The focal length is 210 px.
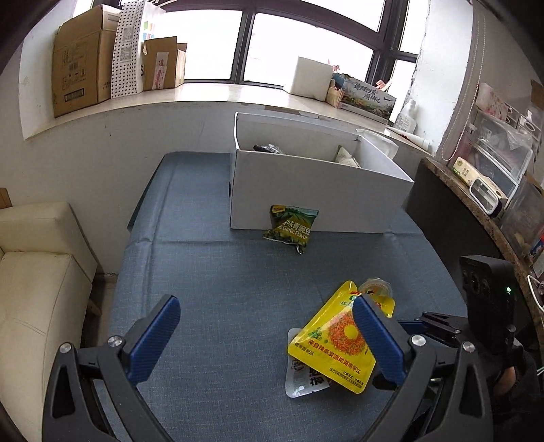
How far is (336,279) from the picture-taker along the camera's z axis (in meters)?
0.266

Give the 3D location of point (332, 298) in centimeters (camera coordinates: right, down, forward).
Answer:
(7.3, 7.2, 22.6)

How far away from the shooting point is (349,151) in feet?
1.436

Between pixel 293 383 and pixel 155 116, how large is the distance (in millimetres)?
547

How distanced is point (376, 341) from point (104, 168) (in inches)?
25.38

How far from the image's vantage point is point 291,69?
2.185ft

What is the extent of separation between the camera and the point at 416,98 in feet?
1.955

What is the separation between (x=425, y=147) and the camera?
1.954 feet

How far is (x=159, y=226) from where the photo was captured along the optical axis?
0.274 m

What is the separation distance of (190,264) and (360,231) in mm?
280

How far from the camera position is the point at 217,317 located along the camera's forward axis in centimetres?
20.2

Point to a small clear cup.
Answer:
(375, 289)

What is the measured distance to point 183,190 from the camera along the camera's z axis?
0.344 m

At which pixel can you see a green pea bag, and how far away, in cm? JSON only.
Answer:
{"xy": [290, 227], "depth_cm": 27.7}

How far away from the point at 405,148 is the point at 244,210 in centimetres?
63.1

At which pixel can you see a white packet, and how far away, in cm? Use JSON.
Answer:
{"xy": [301, 377], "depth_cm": 16.8}

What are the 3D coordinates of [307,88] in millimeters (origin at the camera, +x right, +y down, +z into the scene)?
(160, -609, 695)

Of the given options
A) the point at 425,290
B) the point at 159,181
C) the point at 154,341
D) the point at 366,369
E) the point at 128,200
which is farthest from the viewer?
the point at 128,200

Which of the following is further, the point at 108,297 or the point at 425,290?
the point at 108,297

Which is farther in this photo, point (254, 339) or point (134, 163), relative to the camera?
point (134, 163)

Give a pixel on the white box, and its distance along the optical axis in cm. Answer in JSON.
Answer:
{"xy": [316, 200], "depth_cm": 28.0}

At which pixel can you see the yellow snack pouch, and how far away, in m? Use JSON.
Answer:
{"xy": [335, 343], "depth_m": 0.172}

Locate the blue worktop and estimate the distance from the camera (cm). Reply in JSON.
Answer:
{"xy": [218, 272], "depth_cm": 24.2}
